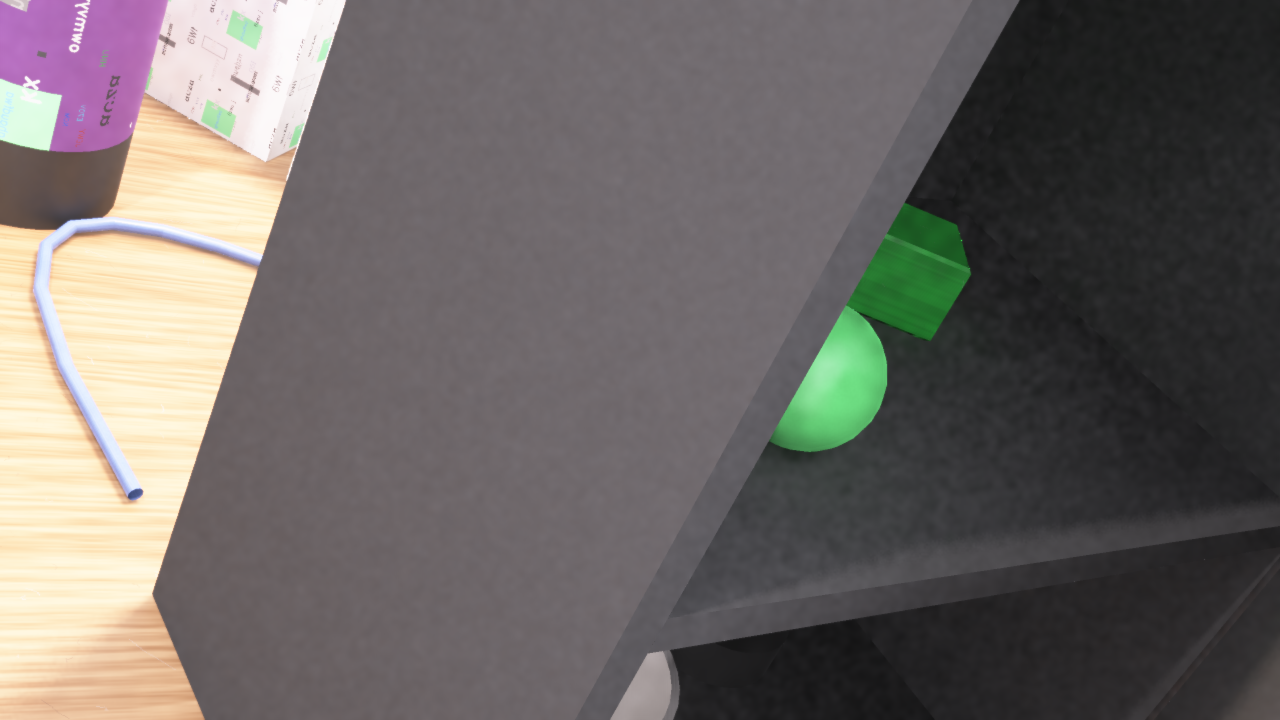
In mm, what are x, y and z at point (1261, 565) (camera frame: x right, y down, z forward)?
(205, 68, 500)

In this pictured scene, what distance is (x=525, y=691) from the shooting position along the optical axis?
1.112 ft

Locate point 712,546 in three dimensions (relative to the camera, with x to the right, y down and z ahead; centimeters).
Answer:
(1.7, 4.3, 34.5)

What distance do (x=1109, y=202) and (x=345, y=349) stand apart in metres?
0.289

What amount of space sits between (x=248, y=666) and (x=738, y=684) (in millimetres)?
199

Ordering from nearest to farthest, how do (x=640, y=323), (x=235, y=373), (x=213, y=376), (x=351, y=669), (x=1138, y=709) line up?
(x=640, y=323) → (x=351, y=669) → (x=235, y=373) → (x=1138, y=709) → (x=213, y=376)

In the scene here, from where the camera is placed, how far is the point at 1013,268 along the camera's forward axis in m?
0.566

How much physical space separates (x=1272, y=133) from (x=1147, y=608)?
0.168 meters

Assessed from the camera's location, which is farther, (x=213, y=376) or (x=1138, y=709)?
(x=213, y=376)

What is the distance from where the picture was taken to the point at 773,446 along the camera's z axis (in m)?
0.392

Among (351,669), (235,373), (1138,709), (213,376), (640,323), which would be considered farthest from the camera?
(213,376)

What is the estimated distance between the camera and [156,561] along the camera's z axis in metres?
0.524

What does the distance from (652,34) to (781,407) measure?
7.9 cm

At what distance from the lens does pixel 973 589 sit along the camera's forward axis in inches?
15.28

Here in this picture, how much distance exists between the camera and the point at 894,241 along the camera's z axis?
0.464m

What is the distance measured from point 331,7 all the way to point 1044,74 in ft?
1.193

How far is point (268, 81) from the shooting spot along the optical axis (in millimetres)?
759

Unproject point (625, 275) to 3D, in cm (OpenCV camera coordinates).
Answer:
(-0.3, -1.7, 31.0)

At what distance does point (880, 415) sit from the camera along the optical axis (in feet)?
1.408

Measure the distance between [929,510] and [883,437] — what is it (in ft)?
0.098

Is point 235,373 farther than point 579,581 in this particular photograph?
Yes

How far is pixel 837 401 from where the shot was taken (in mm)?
370

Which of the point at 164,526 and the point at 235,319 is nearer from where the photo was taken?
the point at 164,526
